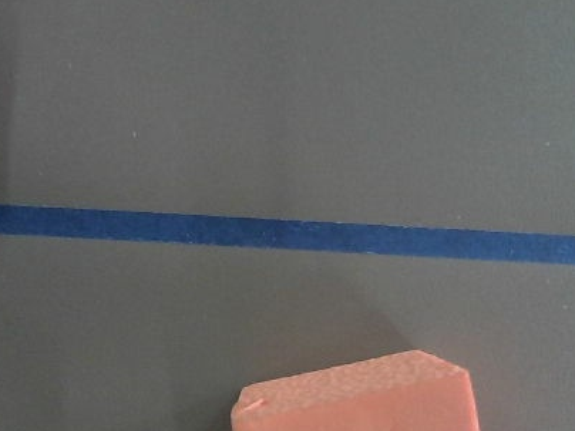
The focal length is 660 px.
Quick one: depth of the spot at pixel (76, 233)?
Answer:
Around 22.1 centimeters.
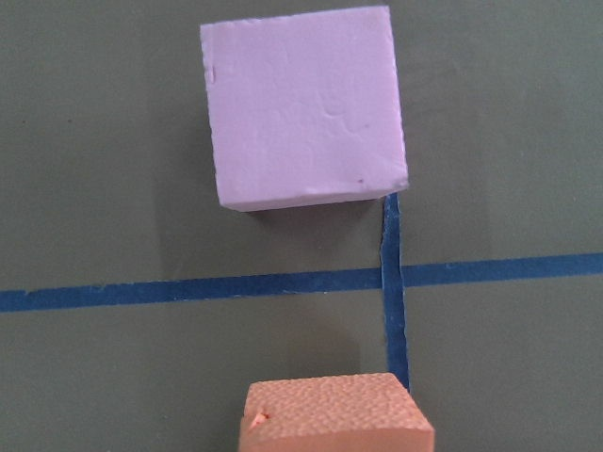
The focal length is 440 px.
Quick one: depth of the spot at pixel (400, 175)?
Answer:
Around 14.3 centimeters.
